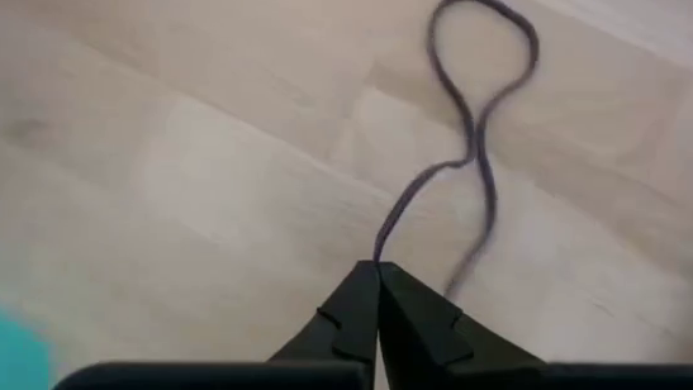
Find the distance between pixel [370, 241] and the camera. (Unit: m) I'd say 0.151 metres.
What is the distance between the camera and pixel [34, 128], in m? Looks like 0.156 metres.
How much distance separates the camera from pixel [89, 18], in m? I'd estimate 0.163 metres.
Tell me: pixel [564, 93] or pixel [332, 365], which is nearer the camera? Closer: pixel [332, 365]
Estimate how far from the lens pixel [520, 234] is. (Unit: m) Estimated at 0.152 metres.
Q: distance between pixel [332, 365] and pixel [50, 200], in m? My estimate is 0.161 metres.
How far are pixel [89, 18] and pixel [370, 241] from each other, in m? Estimated: 0.142 metres.
